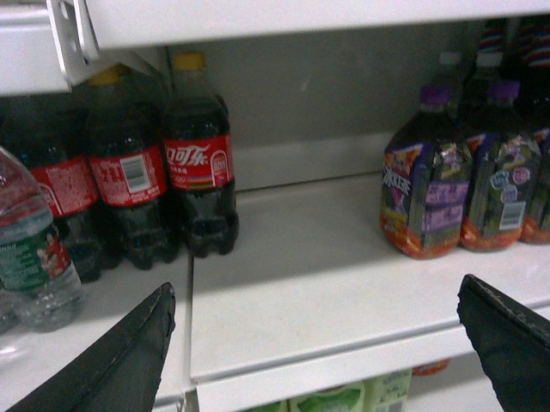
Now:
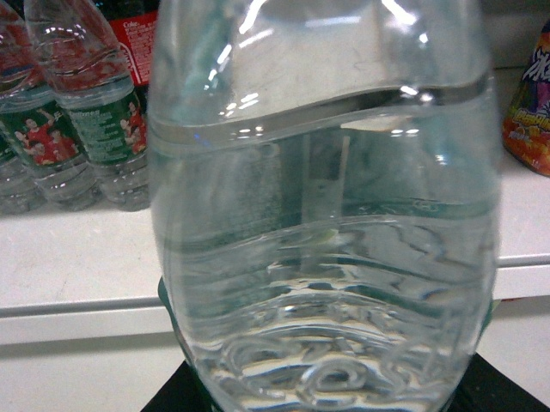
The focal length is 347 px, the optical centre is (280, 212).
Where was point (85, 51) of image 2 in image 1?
[5, 196]
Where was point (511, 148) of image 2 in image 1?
[388, 238]
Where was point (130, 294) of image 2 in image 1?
out of view
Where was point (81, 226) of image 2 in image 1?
out of view
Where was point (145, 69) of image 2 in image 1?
[65, 202]
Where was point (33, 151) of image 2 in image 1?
out of view
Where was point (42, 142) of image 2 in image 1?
out of view
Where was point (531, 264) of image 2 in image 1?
[406, 339]
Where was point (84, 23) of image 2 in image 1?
[6, 174]
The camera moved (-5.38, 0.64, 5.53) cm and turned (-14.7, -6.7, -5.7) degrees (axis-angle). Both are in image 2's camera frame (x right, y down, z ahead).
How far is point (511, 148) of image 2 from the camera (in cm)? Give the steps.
In image 1: (388, 238)
Lens distortion: small
Without the rotation = (388, 238) rotated by (14.7, 6.7, 5.7) degrees = (437, 161)
Parallax in x = 437 - 511 = -74 px
Pixels from centre = 437 - 280 = 157 px
Depth = (focal length · move right - pixels from centre · move ahead) / parallax = (347 · (-5.38) - 157 · 5.53) / (-74) = (-1866.86 - 868.21) / (-74) = -2735.07 / (-74) = 37.0 cm
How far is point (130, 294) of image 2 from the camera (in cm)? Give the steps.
In image 1: out of view, so can't triangulate
Depth ≈ 28.4 cm
